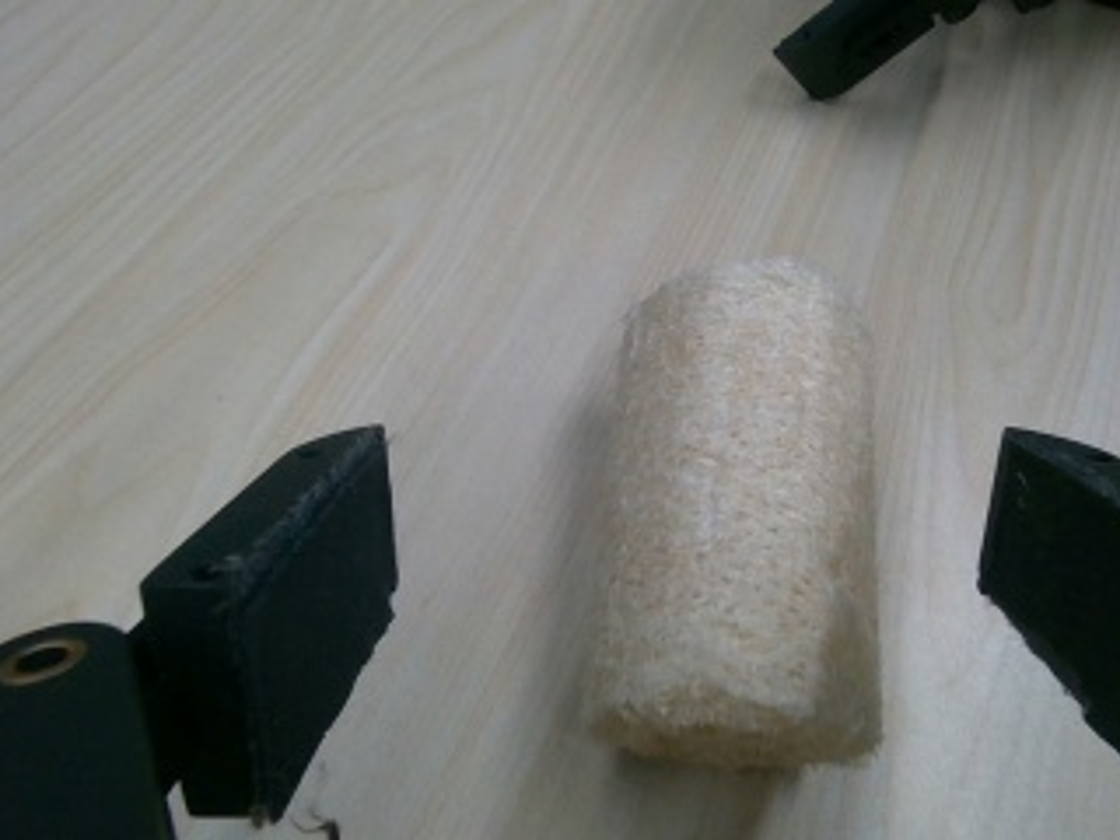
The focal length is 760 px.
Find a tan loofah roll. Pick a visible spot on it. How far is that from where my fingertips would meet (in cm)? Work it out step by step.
Where the fingertips would meet: pixel (687, 470), depth ≈ 11.4 cm
Tan loofah roll: pixel (743, 509), depth ≈ 11.4 cm
Ahead = object depth - fingertip depth = 11.4 - 11.4 = 0.0 cm
Right of the fingertips ≈ 0.8 cm
Down from the fingertips ≈ 0.6 cm
Distance = √(ahead² + right² + down²) = √(0.0² + 0.8² + 0.6²) = 1.0 cm
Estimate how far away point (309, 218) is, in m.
0.21
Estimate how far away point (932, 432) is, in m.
0.18
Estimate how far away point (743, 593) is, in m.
0.11
